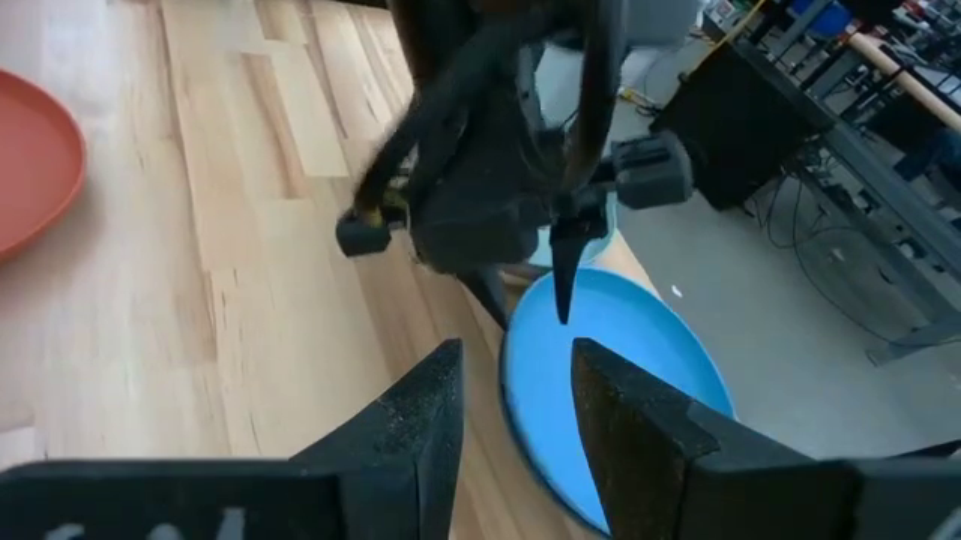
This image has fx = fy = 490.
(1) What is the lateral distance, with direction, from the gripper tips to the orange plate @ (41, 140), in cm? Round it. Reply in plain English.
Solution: The sideways correction needed to align the end effector with the orange plate @ (41, 140) is 33 centimeters to the left.
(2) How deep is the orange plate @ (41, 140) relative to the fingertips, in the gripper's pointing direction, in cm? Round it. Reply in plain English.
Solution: The fingertips would come level with the orange plate @ (41, 140) after a forward move of 27 centimeters.
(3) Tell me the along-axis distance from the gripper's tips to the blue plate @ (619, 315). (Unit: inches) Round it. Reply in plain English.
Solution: The approach-axis offset between the TCP and the blue plate @ (619, 315) is 11 inches.
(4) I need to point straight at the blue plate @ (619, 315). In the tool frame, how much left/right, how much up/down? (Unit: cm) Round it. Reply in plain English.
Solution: The in-plane displacement from the gripper axis to the blue plate @ (619, 315) amounts to 11 centimeters to the right and 12 centimeters down.
